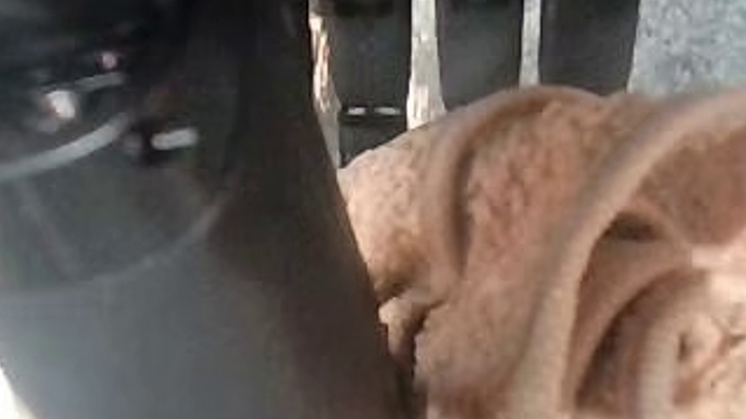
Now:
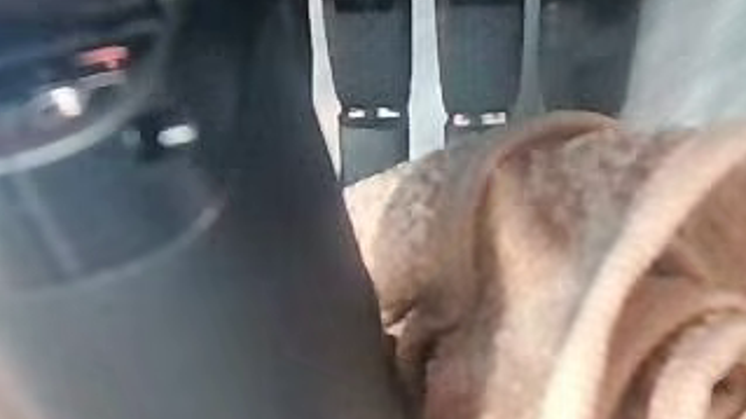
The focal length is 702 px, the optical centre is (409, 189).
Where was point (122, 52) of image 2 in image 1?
moved
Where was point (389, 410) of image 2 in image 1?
moved
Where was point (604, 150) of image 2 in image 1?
moved
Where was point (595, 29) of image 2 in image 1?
on the gripper
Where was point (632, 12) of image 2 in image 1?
on the gripper
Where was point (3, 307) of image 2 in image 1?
on the gripper
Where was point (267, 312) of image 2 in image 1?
on the gripper
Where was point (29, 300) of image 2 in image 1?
on the gripper
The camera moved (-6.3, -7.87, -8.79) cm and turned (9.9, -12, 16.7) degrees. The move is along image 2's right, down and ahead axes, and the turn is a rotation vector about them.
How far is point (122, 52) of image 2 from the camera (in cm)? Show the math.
In image 1: it moved, so can't triangulate
Depth by eye ≈ 5.7 cm
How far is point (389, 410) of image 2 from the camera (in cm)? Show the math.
In image 1: it moved, so can't triangulate
Depth by eye ≈ 9.0 cm
